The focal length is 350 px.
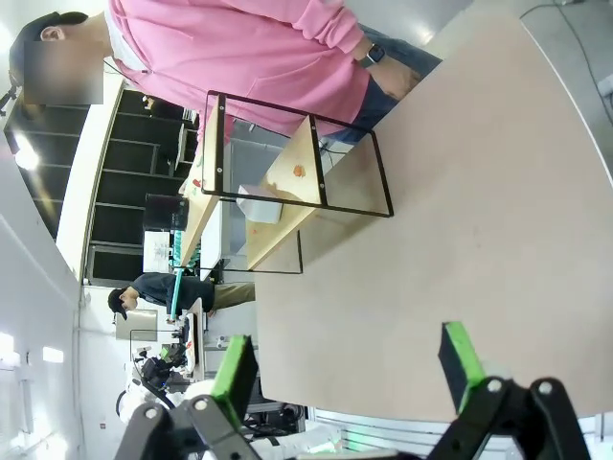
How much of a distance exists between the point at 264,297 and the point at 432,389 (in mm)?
839

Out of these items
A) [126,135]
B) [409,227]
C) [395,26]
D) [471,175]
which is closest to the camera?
[471,175]

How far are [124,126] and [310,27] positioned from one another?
4690 millimetres

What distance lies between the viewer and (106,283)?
3879mm

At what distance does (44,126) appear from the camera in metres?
3.736

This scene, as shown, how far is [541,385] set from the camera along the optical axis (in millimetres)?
75

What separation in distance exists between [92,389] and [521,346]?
4.552m

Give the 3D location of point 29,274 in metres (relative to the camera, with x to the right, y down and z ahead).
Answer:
(-2.588, 0.326, 2.618)

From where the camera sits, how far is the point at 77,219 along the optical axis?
148.38 inches

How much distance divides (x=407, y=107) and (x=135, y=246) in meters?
4.207

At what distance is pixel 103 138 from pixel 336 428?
15.406 feet

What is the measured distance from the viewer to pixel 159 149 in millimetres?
4476

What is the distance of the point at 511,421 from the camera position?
0.249ft

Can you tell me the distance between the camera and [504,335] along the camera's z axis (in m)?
0.406

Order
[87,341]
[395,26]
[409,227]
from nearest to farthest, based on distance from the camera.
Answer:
[409,227] < [395,26] < [87,341]

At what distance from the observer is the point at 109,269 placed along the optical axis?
394.8cm

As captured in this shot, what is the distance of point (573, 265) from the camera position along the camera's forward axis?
0.324 m

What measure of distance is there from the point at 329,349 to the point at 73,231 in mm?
4121

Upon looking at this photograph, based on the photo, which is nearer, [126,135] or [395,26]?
[395,26]

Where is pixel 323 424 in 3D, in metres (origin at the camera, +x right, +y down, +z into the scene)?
(0.059, 0.465, 0.803)

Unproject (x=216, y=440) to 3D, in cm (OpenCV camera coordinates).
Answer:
(-2.0, 4.9, 7.5)

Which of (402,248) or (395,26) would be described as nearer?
(402,248)

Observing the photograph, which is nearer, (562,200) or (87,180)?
(562,200)
